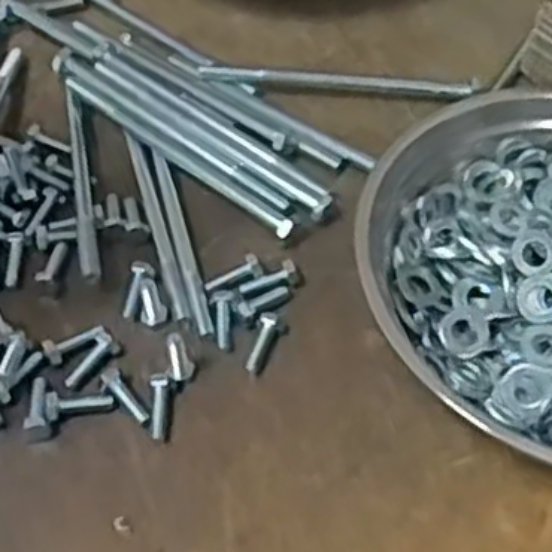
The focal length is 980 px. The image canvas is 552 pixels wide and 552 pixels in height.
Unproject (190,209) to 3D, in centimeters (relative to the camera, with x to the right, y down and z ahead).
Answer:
(-4.8, -3.7, 55.1)

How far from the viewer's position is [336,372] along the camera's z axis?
1.578ft

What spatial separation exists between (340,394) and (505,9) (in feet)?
1.06

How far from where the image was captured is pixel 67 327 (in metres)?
0.50

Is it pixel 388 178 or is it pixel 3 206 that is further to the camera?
pixel 3 206

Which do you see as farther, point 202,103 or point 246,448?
point 202,103

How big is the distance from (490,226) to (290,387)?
0.425 feet

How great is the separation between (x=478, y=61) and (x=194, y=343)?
272 millimetres

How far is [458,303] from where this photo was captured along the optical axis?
0.47 m

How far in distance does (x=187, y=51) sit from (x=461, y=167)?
0.20 meters

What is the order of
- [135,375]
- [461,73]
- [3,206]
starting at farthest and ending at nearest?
[461,73], [3,206], [135,375]

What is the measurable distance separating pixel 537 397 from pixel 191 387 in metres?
0.16

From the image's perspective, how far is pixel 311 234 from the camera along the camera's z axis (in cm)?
53.1

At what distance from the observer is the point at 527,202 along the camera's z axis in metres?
0.50

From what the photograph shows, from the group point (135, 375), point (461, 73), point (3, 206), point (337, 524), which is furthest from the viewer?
point (461, 73)

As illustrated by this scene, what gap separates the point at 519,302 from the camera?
0.47 m

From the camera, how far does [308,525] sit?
429mm

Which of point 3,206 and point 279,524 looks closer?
point 279,524

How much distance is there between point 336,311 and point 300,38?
22.1 centimetres

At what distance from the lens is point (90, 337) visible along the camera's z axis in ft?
1.58

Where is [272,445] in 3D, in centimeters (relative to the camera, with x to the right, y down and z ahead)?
(-0.1, 7.7, 45.1)

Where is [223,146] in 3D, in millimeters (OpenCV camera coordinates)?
(-30, -73, 555)

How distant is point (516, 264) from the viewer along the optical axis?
47.7 centimetres
